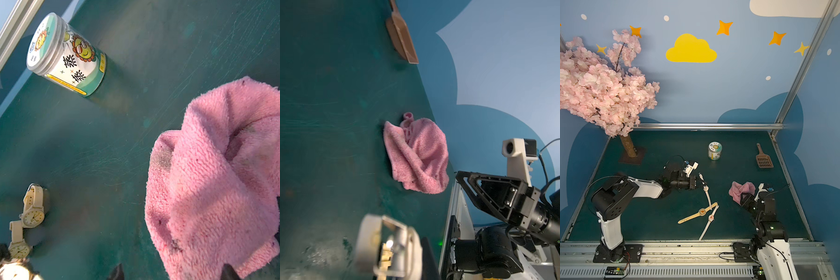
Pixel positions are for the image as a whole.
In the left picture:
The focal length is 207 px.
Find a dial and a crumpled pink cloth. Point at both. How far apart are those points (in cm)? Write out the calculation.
Dial: pixel (12, 276), depth ~ 19.2 cm
Crumpled pink cloth: pixel (220, 188), depth ~ 11.7 cm
Offset in the image plane ~ 19.4 cm
Depth offset = 19.2 - 11.7 = 7.5 cm
Distance = sqrt(offset in the image plane**2 + depth offset**2) = sqrt(19.4**2 + 7.5**2) = 20.8 cm
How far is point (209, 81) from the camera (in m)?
0.223
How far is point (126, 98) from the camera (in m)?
0.300
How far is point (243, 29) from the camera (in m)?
0.213
